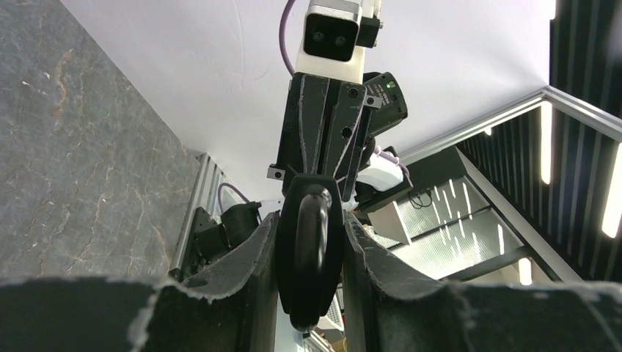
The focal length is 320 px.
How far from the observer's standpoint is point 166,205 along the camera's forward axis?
602 mm

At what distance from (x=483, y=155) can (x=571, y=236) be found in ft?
5.013

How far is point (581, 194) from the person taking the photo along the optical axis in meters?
2.894

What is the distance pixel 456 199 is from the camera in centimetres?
471.4

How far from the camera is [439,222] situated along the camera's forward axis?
461.9cm

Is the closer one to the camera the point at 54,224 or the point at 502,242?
the point at 54,224

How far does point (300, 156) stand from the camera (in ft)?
0.855

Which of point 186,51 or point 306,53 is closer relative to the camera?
point 306,53

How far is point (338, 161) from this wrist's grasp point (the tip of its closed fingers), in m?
0.091

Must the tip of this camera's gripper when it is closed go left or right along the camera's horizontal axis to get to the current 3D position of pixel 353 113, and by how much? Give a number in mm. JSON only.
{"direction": "right", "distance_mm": 31}

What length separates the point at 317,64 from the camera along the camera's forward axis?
0.883 feet

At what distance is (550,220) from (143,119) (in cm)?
414.9

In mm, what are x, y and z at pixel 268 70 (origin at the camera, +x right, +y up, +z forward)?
(-111, 252, 744)

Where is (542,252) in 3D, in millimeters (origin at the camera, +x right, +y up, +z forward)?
(2635, -877, 3666)

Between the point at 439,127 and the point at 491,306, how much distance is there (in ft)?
3.180

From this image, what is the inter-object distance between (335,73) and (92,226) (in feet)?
1.288

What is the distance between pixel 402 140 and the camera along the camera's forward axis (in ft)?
3.075

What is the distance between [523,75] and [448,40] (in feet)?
0.866

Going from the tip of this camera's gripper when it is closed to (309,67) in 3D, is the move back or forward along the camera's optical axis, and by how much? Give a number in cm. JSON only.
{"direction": "forward", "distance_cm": 12.0}

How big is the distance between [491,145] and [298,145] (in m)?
4.517

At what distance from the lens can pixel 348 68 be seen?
0.883 ft

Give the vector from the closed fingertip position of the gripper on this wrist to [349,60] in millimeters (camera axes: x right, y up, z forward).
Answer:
(30, 116, 116)

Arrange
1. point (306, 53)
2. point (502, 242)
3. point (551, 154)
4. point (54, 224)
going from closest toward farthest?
point (306, 53) → point (54, 224) → point (551, 154) → point (502, 242)

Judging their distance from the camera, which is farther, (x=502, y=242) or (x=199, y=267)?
(x=502, y=242)

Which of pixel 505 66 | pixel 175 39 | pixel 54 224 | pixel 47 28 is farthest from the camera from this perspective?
pixel 505 66

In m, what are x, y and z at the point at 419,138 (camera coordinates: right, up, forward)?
(0.305, 0.116, 0.941)

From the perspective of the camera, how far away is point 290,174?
26.8cm
